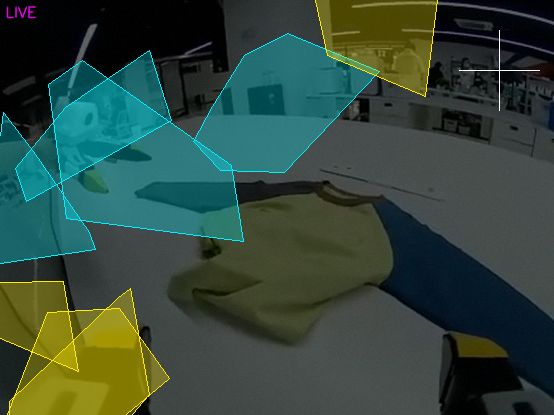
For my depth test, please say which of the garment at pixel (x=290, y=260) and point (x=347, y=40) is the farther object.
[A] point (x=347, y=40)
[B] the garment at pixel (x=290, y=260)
[A] point (x=347, y=40)

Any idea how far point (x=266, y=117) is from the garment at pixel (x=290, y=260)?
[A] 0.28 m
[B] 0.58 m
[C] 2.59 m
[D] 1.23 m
[D] 1.23 m

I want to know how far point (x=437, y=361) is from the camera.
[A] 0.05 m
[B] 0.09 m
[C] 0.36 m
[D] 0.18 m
[D] 0.18 m

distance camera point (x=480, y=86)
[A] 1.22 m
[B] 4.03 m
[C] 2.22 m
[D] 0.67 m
[B] 4.03 m

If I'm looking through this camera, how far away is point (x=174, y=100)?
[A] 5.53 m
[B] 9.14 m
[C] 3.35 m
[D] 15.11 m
[A] 5.53 m

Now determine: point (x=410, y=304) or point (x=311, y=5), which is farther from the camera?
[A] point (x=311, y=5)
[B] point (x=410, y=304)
[A] point (x=311, y=5)

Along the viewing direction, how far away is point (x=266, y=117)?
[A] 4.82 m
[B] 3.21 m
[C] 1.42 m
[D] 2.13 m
[C] 1.42 m

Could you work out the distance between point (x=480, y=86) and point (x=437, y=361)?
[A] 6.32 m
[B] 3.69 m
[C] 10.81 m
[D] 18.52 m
[A] 6.32 m

